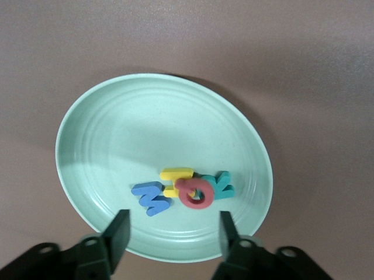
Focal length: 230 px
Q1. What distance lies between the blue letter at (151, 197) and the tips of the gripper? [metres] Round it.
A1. 0.07 m

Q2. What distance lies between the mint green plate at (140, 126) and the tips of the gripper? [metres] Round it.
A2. 0.10 m

